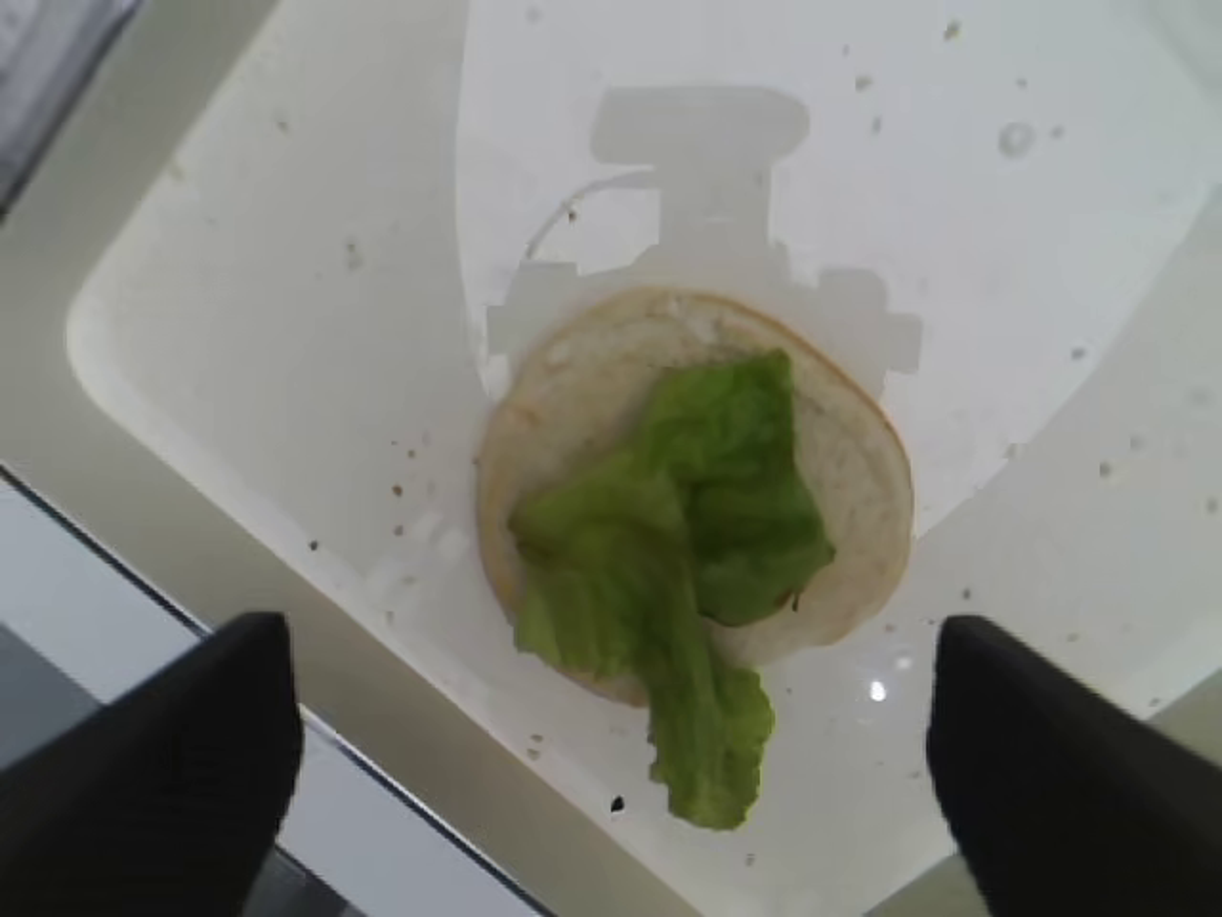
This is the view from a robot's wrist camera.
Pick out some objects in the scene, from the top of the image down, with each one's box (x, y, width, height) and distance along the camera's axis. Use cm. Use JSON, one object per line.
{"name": "round flatbread", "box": [477, 288, 438, 379], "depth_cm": 18.6}
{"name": "green lettuce leaf", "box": [510, 353, 324, 476], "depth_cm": 17.9}

